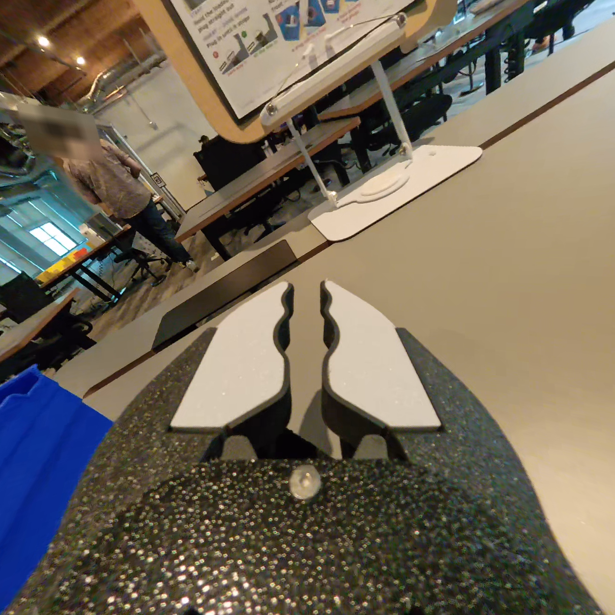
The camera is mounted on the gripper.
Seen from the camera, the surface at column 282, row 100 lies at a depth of 13 in.
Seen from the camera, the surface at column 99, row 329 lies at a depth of 138 in.
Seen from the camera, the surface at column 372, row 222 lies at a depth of 13 in.
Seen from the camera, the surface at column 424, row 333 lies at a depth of 7 in.
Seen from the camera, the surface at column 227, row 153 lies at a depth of 108 in.
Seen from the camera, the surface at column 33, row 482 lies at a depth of 8 in.
